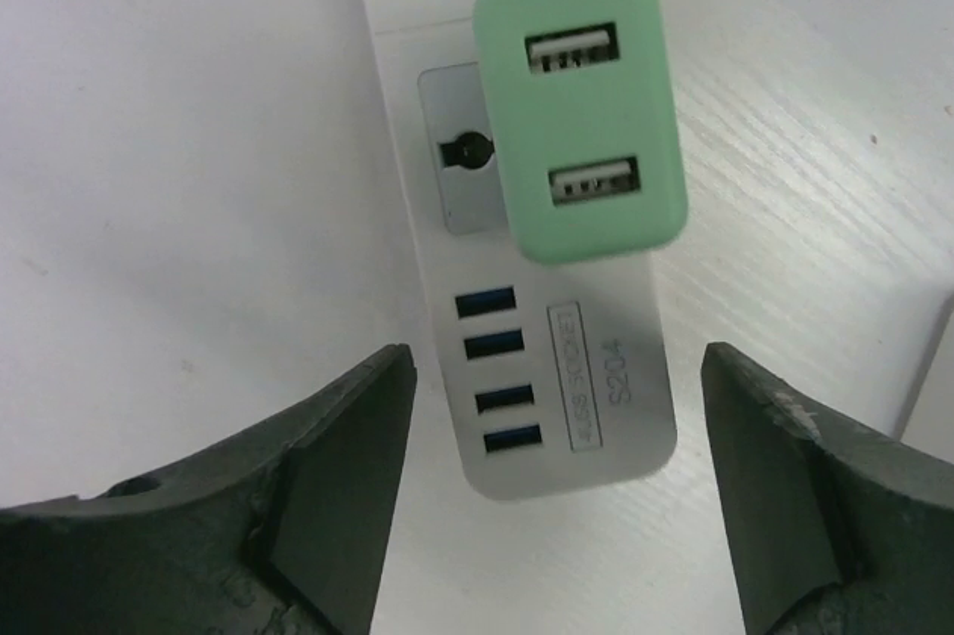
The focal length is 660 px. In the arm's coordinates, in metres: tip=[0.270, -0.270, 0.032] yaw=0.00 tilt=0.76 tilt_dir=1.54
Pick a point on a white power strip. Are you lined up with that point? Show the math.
White power strip: at (545, 331)
Spot straight below the gripper: (557, 356)
Error right in the picture ≈ -0.003 m
Error up in the picture ≈ 0.008 m
Picture right, in the arm's axes = (cos(yaw), sin(yaw)) = (cos(0.00), sin(0.00)) = (1.000, 0.000)
Picture up, in the arm's axes = (-sin(yaw), cos(yaw)) = (0.000, 1.000)
Move = error right * picture right + error up * picture up = -0.003 * (1.000, 0.000) + 0.008 * (0.000, 1.000) = (-0.003, 0.008) m
New position = tip + move = (0.270, -0.270) + (-0.003, 0.008) = (0.267, -0.262) m
Length of the move = sqrt((-0.003)^2 + 0.008^2) = 0.009 m
Lined up (within 0.02 m)? 0.009 < 0.02, so yes
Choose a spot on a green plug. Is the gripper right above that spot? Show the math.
Green plug: at (567, 23)
Spot straight below the gripper: (557, 356)
Error right in the picture ≈ 0.001 m
Error up in the picture ≈ 0.059 m
Picture right, in the arm's axes = (cos(yaw), sin(yaw)) = (cos(0.00), sin(0.00)) = (1.000, 0.000)
Picture up, in the arm's axes = (-sin(yaw), cos(yaw)) = (0.000, 1.000)
Move = error right * picture right + error up * picture up = 0.001 * (1.000, 0.000) + 0.059 * (0.000, 1.000) = (0.001, 0.059) m
New position = tip + move = (0.270, -0.270) + (0.001, 0.059) = (0.271, -0.211) m
Length of the move = sqrt(0.001^2 + 0.059^2) = 0.059 m
Lined up (within 0.02 m)? 0.059 >= 0.02, so no
